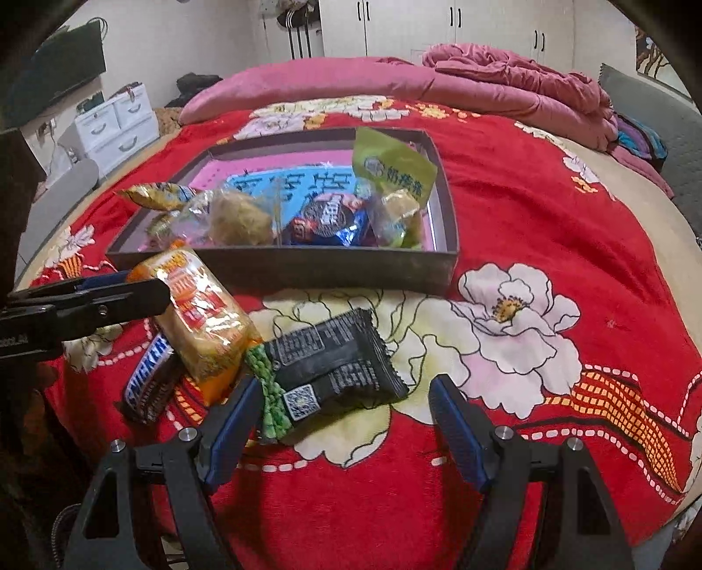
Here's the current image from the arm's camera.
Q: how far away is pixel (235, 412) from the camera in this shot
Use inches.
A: Approximately 3.4in.
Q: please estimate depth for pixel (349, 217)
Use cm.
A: Approximately 17.1cm.
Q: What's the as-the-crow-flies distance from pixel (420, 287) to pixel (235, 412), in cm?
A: Approximately 12.3cm.
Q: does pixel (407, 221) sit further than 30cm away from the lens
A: No.
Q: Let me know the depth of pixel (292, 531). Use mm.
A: Approximately 87mm.
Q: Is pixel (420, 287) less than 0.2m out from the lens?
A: Yes.
